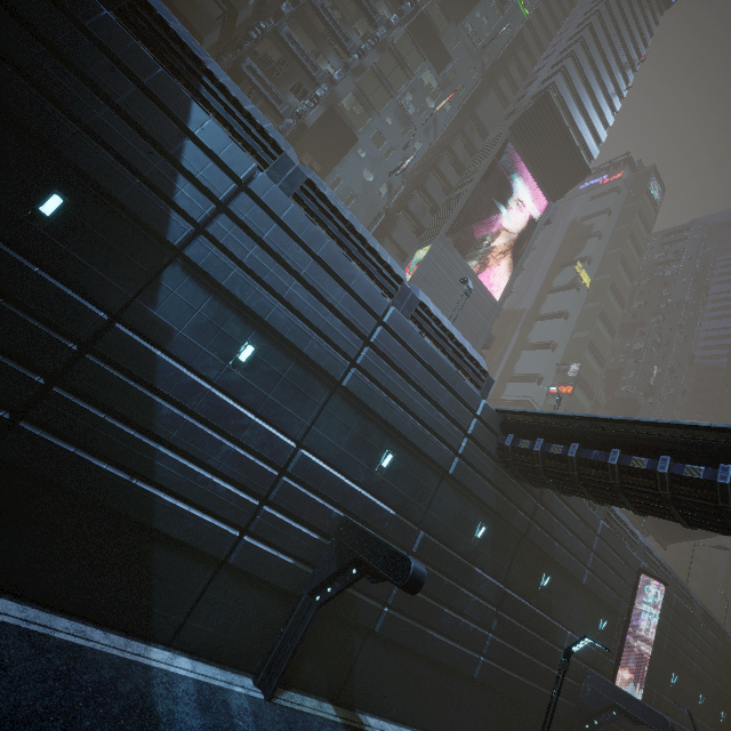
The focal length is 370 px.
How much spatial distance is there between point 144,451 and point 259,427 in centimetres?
288

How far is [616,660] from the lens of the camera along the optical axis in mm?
20250

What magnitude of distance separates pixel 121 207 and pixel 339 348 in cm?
691

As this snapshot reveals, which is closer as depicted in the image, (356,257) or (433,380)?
(356,257)

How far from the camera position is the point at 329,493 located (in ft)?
38.4

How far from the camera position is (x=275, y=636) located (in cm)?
1084

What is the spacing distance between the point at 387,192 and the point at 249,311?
2282 cm

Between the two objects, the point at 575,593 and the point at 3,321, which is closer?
the point at 3,321

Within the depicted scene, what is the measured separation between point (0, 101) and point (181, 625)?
1306cm

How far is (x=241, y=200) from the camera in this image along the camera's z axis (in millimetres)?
10547

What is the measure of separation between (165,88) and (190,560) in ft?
40.9

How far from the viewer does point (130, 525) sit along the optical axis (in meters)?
9.04

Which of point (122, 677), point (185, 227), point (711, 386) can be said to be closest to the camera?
point (122, 677)

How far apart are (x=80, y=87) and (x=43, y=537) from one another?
411 inches

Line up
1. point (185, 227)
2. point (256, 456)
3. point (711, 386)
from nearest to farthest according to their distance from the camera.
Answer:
point (185, 227)
point (256, 456)
point (711, 386)

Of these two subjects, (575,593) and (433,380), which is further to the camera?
(575,593)

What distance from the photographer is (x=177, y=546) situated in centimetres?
956

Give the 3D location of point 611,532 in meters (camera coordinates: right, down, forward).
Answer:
(14.19, 9.65, 21.08)

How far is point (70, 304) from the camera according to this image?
840 centimetres

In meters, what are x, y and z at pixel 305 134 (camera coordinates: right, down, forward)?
(-4.48, -17.26, 27.28)

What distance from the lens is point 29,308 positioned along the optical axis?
26.5 ft

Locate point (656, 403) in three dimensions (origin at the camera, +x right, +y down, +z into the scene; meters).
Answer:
(45.85, 6.04, 57.66)

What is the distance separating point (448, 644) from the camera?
14.1 meters
